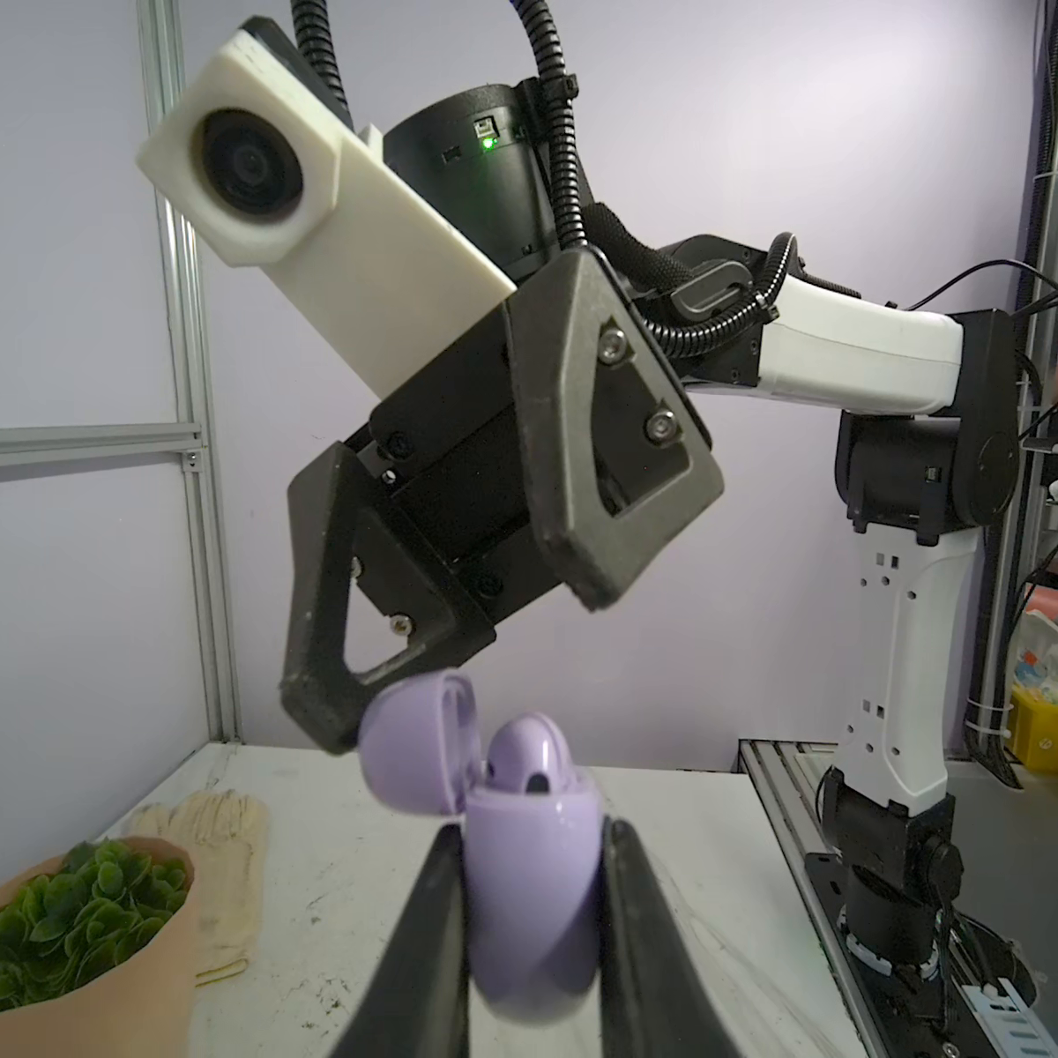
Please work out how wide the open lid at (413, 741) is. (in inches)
~0.7in.
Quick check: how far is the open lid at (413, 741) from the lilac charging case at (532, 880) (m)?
~0.025m.
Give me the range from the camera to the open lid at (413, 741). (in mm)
~90mm.
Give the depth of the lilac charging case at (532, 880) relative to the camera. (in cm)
~8.1cm.
